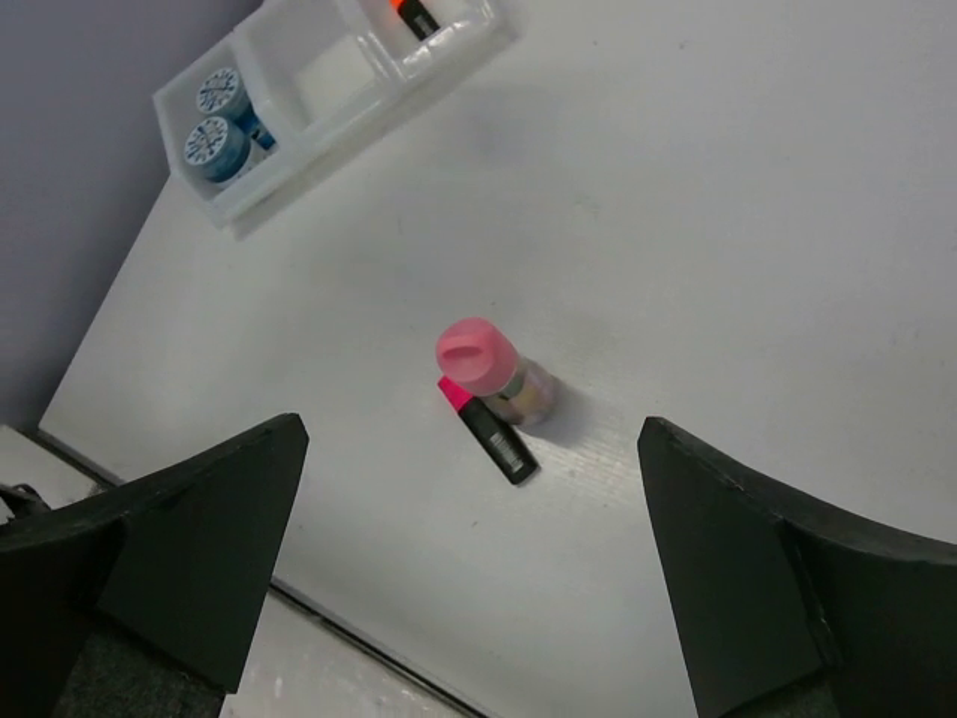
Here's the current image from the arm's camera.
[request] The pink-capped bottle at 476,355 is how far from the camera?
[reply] 0.340 metres.
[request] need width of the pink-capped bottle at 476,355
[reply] I'd put it at 0.037 metres.
